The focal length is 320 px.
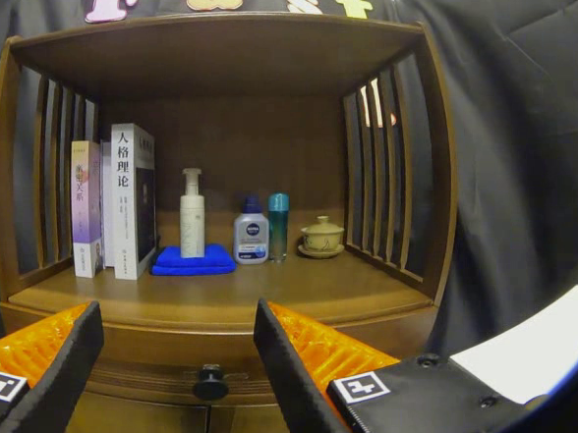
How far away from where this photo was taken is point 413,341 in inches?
14.19

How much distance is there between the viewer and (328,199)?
2.245 ft

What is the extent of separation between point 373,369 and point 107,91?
61.5 centimetres

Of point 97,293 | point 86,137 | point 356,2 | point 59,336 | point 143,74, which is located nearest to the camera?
point 59,336

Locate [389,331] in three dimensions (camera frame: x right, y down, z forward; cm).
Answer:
(12.9, 15.5, 35.0)

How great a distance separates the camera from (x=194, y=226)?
1.745 feet

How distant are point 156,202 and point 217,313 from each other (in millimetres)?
351

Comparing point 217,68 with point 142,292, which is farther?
point 217,68

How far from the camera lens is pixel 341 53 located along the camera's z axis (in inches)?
16.32

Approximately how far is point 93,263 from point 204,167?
0.314 m

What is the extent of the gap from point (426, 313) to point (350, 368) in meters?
0.315

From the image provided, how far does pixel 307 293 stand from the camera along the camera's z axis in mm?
435

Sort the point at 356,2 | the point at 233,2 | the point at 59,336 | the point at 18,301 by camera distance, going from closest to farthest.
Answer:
the point at 59,336 < the point at 18,301 < the point at 233,2 < the point at 356,2

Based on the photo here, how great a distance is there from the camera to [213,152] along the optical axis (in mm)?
624

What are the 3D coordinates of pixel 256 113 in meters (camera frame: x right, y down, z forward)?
(-0.061, -0.244, 0.635)

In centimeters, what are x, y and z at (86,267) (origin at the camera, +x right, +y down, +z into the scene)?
(-28.9, 9.6, 40.4)

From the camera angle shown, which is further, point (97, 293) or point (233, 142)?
point (233, 142)

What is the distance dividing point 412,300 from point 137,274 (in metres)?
0.388

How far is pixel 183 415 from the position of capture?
0.967 feet

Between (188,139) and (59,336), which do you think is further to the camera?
(188,139)

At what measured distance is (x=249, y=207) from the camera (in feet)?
1.808

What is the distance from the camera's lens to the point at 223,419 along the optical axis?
0.306 m

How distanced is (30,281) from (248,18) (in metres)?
0.482
